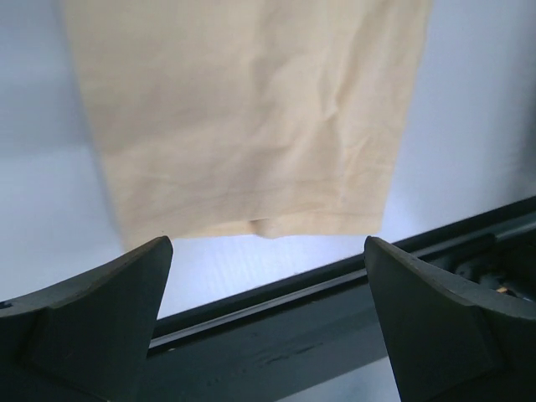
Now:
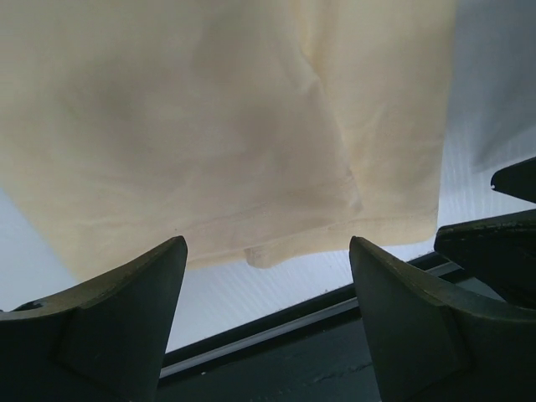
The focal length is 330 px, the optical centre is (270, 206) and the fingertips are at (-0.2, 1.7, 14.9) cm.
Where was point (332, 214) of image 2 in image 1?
[326, 202]
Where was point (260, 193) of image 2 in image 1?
[281, 178]
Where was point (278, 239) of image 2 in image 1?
[282, 217]
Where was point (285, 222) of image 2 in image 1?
[291, 203]
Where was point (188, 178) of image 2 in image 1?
[231, 158]
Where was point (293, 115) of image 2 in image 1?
[317, 129]
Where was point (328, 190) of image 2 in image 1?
[328, 184]
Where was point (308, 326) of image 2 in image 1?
[267, 309]
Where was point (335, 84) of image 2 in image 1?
[346, 117]
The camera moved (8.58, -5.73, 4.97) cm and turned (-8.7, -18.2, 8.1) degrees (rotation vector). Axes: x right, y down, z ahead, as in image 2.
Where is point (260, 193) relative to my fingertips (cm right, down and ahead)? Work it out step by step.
In image 1: (281, 178)
Lens distortion: small
With the camera's turn undone = (281, 178) rotated by (8.7, 18.2, -8.1) degrees = (384, 113)
Disparity in x = 384 − 260 = 124 px
Pixels from centre = 384 − 270 = 114 px
Depth = (focal length × move right − pixels from centre × move ahead) / disparity = (330 × 8.58 − 114 × 4.97) / 124 = (2831.4 − 566.58) / 124 = 2264.82 / 124 = 18.3 cm
Right of the camera = (x − centre x) × depth / focal length = (260 − 270) × 18.3 / 330 = -0.6 cm
Down from the camera = (y − centre y) × depth / focal length = (193 − 206) × 18.3 / 330 = -0.7 cm
From the fingertips = (right, down, depth) − fingertips = (-0.6, -0.7, 18.3) − (-0.2, 1.7, 14.9) = (-0.4, -2.4, 3.4) cm
Between the fingers? no
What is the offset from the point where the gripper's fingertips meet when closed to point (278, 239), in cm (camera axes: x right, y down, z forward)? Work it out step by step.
In image 1: (282, 217)
Lens distortion: small
With the camera's turn undone = (282, 217) rotated by (8.7, 18.2, -8.1) degrees = (390, 156)
Disparity in x = 390 − 278 = 112 px
Pixels from centre = 390 − 270 = 120 px
Depth = (focal length × move right − pixels from centre × move ahead) / disparity = (330 × 8.58 − 120 × 4.97) / 112 = (2831.4 − 596.4) / 112 = 2235 / 112 = 20.0 cm
Right of the camera = (x − centre x) × depth / focal length = (278 − 270) × 20.0 / 330 = 0.5 cm
Down from the camera = (y − centre y) × depth / focal length = (239 − 206) × 20.0 / 330 = 2.0 cm
From the fingertips = (right, down, depth) − fingertips = (0.5, 2.0, 20.0) − (-0.2, 1.7, 14.9) = (0.7, 0.3, 5.1) cm
Between the fingers? no
